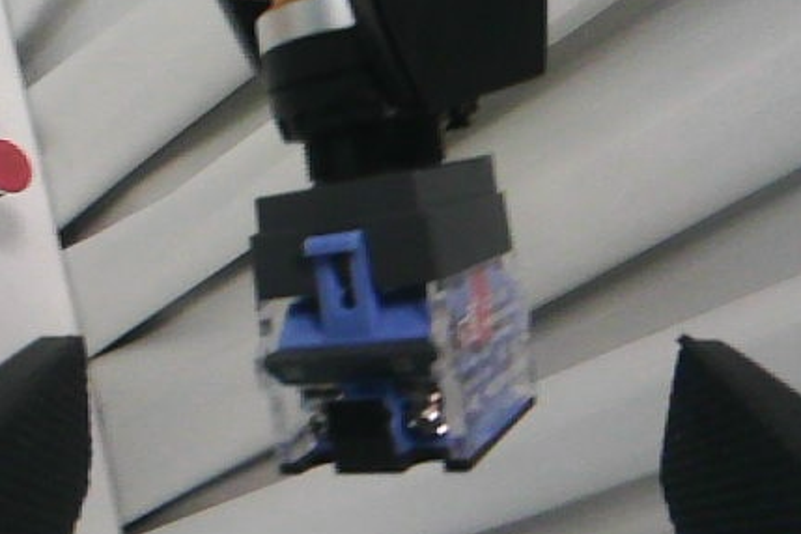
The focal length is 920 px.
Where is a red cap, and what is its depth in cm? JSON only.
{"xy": [6, 167], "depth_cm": 59.3}
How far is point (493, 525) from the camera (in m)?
0.498
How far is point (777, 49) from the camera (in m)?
0.420
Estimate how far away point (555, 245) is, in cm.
47.6
